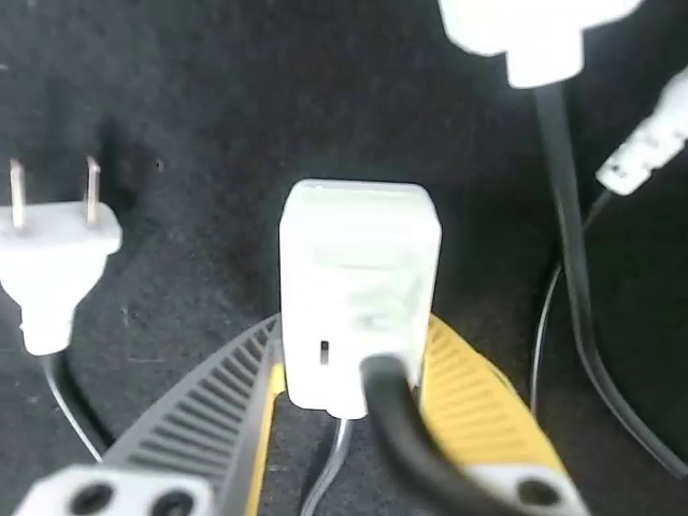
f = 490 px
The photo places the surface at [420, 63] at a depth of 0.091 meters.
The vector from the loose two-prong plug @ [48, 259] to the white outlet socket @ [360, 280] has a length of 0.059 meters.
Ranking the surface at [66, 429] and the loose two-prong plug @ [48, 259] by depth, the farther comes out as the surface at [66, 429].
Checking the surface at [84, 368] against the surface at [202, 458], the farther from the camera turns out to be the surface at [84, 368].
The distance from the camera to the white outlet socket @ [360, 280] is 0.090 meters.
The camera sees the surface at [598, 185] at a depth of 0.102 meters.
